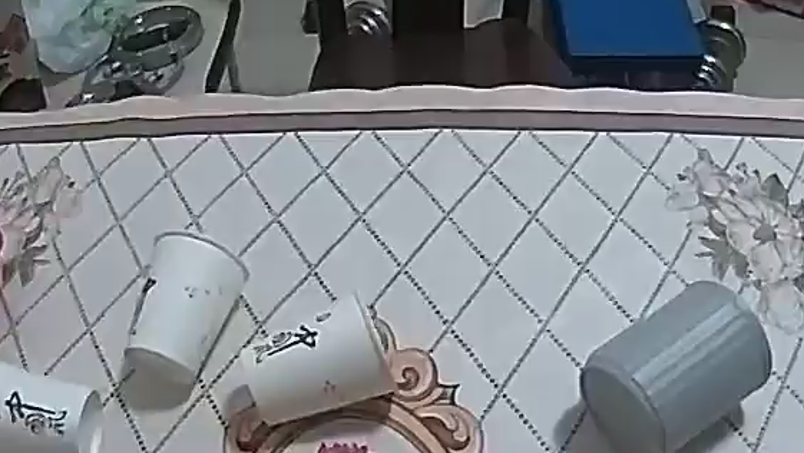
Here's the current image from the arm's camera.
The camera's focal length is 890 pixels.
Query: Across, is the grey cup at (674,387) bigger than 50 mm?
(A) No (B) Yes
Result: (B)
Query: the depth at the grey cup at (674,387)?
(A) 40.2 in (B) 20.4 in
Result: (B)
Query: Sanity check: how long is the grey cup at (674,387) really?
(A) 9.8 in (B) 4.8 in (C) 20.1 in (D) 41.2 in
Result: (B)
